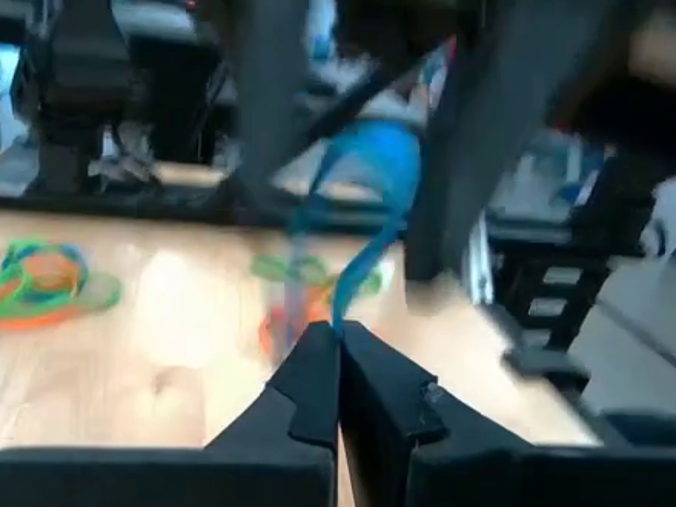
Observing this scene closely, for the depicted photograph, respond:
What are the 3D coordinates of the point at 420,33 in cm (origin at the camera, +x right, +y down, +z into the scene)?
(2.3, -6.3, 14.6)

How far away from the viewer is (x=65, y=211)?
17.13 inches

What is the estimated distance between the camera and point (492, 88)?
0.084m

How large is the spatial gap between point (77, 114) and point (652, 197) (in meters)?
0.603

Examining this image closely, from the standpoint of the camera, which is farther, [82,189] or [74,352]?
[82,189]

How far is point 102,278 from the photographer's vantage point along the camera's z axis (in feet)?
1.163

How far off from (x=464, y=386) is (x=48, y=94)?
1.271ft

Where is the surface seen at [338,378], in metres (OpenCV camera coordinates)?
(0.000, 0.020, 0.080)

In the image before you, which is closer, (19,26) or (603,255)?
(603,255)

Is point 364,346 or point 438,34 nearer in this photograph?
point 364,346

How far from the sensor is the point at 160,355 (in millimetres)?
294

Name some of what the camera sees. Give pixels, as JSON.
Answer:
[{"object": "blue rubber band", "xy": [374, 185]}]

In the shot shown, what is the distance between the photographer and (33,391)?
9.73 inches

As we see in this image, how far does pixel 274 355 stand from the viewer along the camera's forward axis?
0.318 metres

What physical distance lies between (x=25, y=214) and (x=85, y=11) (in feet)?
0.598

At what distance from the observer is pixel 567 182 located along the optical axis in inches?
113.70

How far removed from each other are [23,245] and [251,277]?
174mm

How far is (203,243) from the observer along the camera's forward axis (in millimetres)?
440
